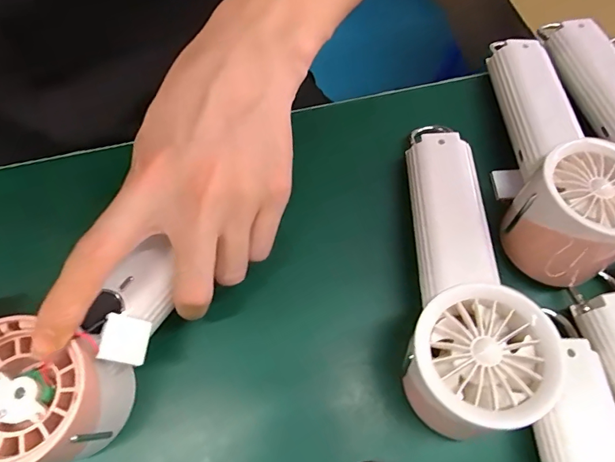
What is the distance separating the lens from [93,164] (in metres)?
0.273

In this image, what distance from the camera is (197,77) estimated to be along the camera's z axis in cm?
20.3

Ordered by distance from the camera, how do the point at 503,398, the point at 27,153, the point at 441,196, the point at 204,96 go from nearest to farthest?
the point at 503,398 < the point at 204,96 < the point at 441,196 < the point at 27,153

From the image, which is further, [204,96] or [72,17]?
[72,17]

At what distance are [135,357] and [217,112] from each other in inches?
4.64

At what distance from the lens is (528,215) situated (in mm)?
227

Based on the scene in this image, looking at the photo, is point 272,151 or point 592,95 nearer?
point 272,151

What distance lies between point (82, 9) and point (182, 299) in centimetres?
17.4

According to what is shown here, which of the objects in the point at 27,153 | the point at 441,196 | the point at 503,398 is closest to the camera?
the point at 503,398

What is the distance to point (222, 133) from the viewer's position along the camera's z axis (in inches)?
7.83

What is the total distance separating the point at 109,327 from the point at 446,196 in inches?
7.27

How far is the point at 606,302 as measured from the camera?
8.85 inches

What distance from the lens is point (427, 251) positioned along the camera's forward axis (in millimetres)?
228

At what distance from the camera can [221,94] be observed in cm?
19.8

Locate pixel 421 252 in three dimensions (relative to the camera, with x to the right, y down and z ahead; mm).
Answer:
(64, 12, 235)

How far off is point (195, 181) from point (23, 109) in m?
0.159

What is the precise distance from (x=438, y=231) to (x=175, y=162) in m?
0.139

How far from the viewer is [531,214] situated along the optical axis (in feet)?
0.735

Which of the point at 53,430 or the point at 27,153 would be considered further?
the point at 27,153

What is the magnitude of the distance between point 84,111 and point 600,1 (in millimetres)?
423

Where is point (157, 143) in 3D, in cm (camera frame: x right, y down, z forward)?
(-6.8, -3.9, 19.5)

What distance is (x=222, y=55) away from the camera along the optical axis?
0.670 ft

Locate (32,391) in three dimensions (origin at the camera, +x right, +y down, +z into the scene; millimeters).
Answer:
(-119, 70, 187)
